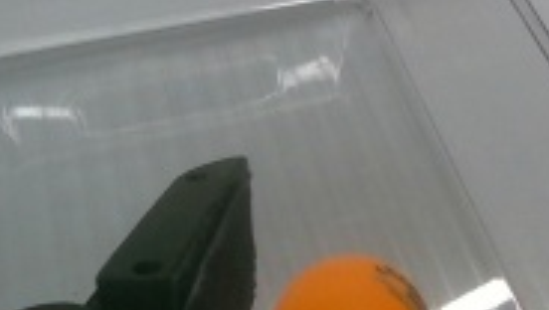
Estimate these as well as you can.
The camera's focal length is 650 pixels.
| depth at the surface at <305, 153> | 21.8 cm |
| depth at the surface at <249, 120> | 22.5 cm |
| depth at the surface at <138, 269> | 7.5 cm |
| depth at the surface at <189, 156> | 21.7 cm |
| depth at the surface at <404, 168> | 21.5 cm |
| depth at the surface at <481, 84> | 23.4 cm |
